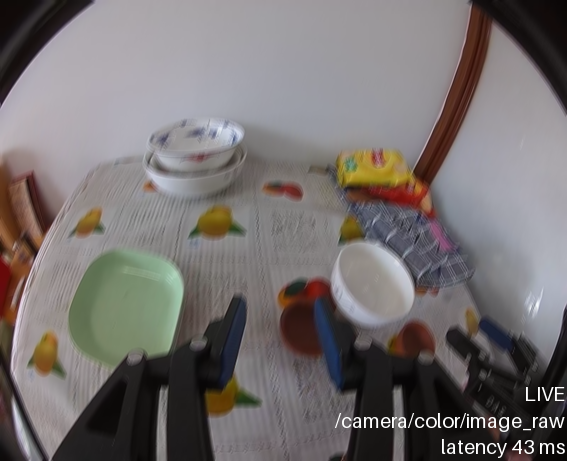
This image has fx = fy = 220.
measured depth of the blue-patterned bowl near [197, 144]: 40 centimeters
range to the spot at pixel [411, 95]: 41 centimeters
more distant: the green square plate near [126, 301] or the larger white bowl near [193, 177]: The larger white bowl
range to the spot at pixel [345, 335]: 8 centimeters
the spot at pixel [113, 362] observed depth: 16 centimeters
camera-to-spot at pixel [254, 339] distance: 24 centimeters
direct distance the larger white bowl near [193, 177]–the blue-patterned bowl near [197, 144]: 16 centimeters
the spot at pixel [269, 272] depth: 30 centimeters
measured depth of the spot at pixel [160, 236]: 30 centimeters
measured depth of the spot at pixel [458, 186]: 48 centimeters
